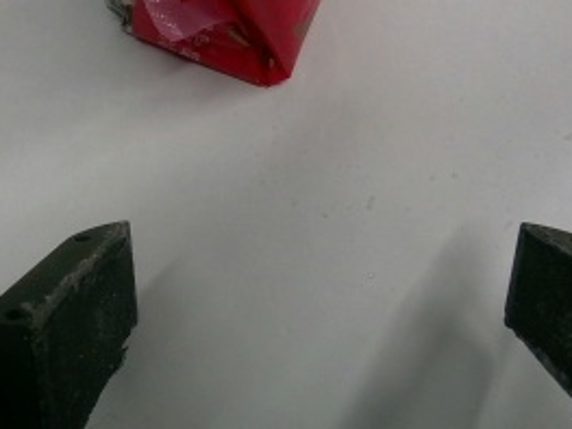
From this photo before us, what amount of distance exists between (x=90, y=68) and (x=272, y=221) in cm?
7.2

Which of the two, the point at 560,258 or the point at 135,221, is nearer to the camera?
the point at 560,258

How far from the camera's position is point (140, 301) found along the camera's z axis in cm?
10.4

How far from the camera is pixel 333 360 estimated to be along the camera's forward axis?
10.1 cm

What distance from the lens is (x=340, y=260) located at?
0.370 feet

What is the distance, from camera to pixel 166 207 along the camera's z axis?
0.379 ft

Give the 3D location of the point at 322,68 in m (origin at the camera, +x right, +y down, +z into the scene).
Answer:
(0.011, -0.044, 0.144)

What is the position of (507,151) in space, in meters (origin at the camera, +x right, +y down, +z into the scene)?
(0.063, -0.018, 0.134)

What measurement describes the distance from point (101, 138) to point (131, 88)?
0.019m

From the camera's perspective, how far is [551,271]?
0.079 m

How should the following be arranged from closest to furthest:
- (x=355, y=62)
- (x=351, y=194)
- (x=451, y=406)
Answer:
(x=451, y=406), (x=351, y=194), (x=355, y=62)

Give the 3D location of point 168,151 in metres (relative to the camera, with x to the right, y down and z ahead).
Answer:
(-0.031, -0.017, 0.124)

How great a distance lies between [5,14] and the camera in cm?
14.3

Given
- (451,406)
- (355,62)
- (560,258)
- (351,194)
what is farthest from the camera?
(355,62)

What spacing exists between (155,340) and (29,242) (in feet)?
0.127

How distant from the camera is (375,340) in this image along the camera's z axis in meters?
0.104

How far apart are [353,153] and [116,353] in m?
0.077

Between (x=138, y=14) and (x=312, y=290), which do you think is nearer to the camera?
(x=312, y=290)

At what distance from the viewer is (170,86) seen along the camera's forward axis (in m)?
0.135

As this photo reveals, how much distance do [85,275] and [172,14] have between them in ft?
0.243

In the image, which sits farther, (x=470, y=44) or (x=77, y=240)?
(x=470, y=44)

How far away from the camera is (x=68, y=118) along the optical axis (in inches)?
4.96
